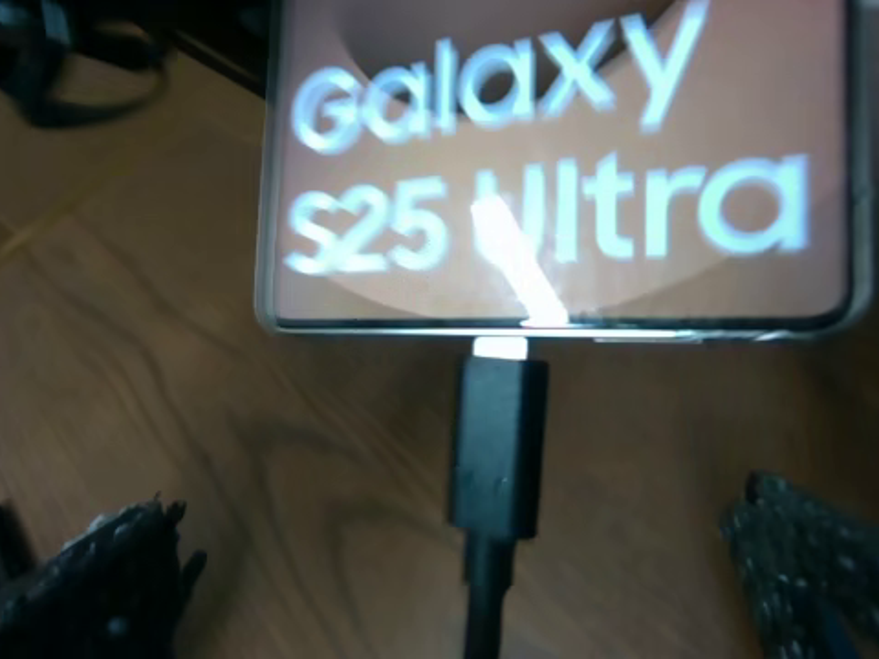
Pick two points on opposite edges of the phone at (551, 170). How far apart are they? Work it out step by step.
Real size: about 7.8 cm
Edges: (264, 170), (867, 170)
Size in the image = 867 - 264 = 603 px
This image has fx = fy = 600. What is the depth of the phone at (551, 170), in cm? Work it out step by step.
Distance from the camera = focal length * real size / size in the image = 600 * 7.8 / 603 = 7.8 cm
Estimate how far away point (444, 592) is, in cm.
30.7
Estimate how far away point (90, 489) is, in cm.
42.5
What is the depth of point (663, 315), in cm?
6.5
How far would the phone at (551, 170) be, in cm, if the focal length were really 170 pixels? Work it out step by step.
Distance from the camera = focal length * real size / size in the image = 170 * 7.8 / 603 = 2.2 cm
